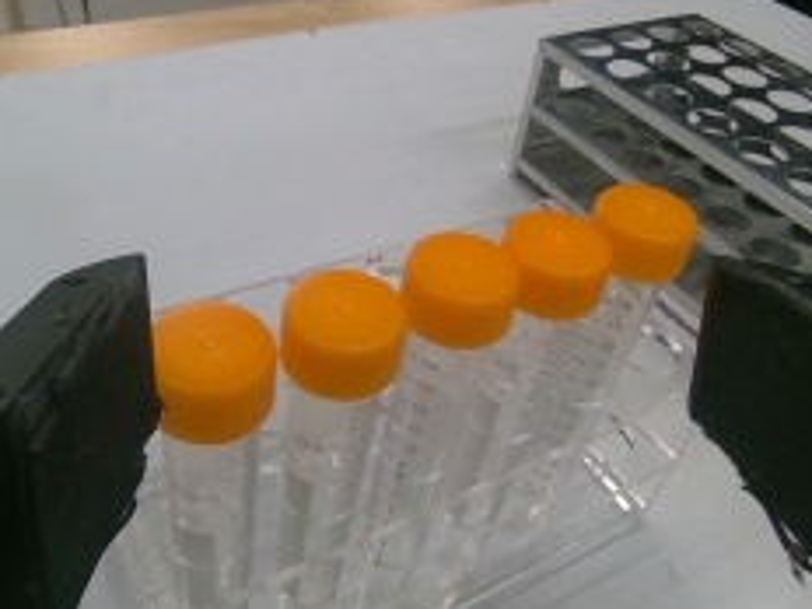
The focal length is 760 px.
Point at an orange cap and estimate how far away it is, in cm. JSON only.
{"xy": [215, 341], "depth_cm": 11.7}
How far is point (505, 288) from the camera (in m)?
0.13
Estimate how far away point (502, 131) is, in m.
0.43
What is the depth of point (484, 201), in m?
0.37
